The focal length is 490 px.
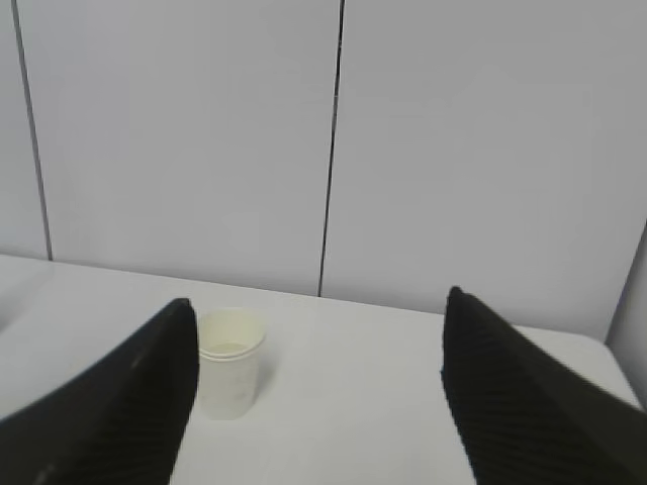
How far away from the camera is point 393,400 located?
527 mm

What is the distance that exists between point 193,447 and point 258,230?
308 millimetres

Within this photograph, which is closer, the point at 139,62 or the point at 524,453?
the point at 524,453

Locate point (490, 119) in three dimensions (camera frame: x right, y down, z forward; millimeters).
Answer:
(197, -125, 596)

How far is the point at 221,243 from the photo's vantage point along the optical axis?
709 millimetres

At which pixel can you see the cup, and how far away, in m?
(230, 362), 0.453 m

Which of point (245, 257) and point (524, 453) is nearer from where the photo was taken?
point (524, 453)

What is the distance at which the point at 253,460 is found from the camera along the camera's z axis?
1.473ft

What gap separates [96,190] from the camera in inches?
27.75

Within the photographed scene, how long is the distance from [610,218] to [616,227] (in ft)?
0.050

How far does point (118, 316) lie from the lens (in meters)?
0.630

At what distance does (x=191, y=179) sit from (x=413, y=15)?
1.152 feet

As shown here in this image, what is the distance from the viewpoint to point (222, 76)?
61.8cm

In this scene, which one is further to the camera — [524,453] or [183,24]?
[183,24]

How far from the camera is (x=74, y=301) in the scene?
65.5 centimetres

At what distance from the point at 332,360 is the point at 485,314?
19.57 inches

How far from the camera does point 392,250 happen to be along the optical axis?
678 millimetres

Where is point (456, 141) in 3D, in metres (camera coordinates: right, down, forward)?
(0.160, -0.101, 0.611)
